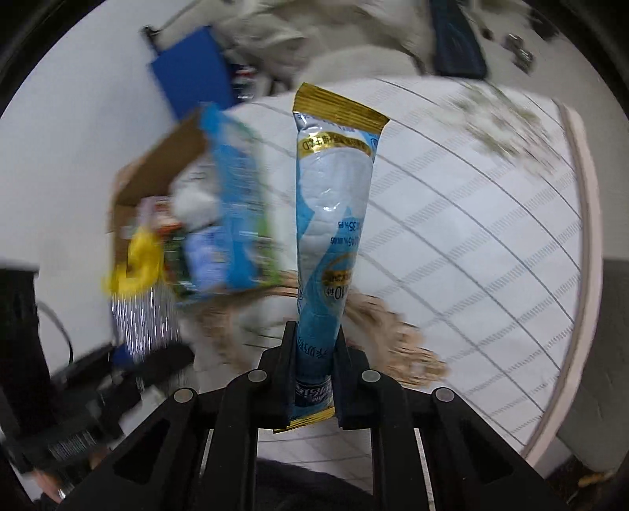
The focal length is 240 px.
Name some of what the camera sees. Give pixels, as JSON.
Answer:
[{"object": "light-blue sachet", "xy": [334, 220]}]

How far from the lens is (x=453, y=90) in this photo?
0.749ft

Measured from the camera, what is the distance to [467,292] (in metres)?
0.244

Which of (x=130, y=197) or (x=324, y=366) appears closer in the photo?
(x=324, y=366)

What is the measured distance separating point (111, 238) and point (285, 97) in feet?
1.458

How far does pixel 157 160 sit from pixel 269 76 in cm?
66.6

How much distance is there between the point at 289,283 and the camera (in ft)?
1.115

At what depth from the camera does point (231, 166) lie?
274 mm

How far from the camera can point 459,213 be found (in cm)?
24.5

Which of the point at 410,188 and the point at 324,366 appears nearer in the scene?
the point at 324,366

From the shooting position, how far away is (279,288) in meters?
0.348

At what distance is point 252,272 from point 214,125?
0.655 ft

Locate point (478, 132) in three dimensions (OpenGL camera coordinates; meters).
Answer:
(0.216, 0.175, -0.223)

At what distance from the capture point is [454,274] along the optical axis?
25.0cm

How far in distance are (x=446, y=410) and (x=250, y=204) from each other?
0.307 metres

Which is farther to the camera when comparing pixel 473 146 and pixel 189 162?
pixel 189 162

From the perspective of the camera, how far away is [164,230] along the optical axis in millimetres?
386

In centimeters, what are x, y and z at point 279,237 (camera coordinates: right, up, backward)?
(-4.8, 4.3, -34.7)
